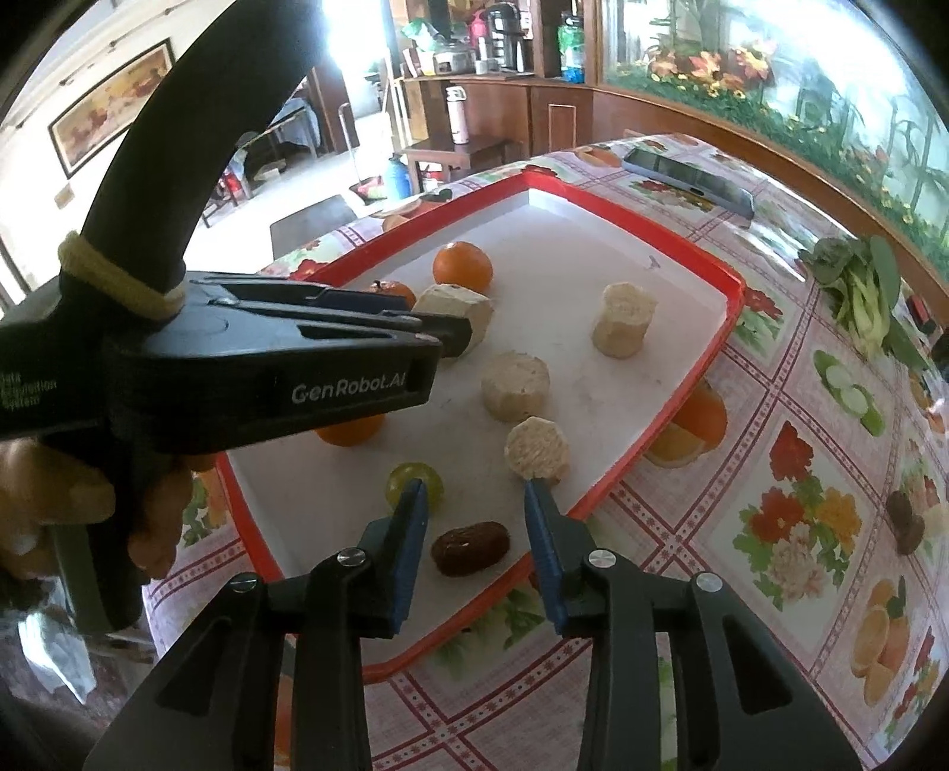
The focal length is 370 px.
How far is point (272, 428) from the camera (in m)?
0.066
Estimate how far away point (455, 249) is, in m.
0.198
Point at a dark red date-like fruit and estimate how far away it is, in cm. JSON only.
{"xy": [469, 550], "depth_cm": 12.5}
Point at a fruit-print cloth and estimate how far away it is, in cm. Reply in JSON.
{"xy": [462, 705], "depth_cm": 10.2}
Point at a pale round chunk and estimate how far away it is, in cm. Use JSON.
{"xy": [515, 381], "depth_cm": 15.5}
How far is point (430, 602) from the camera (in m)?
0.126
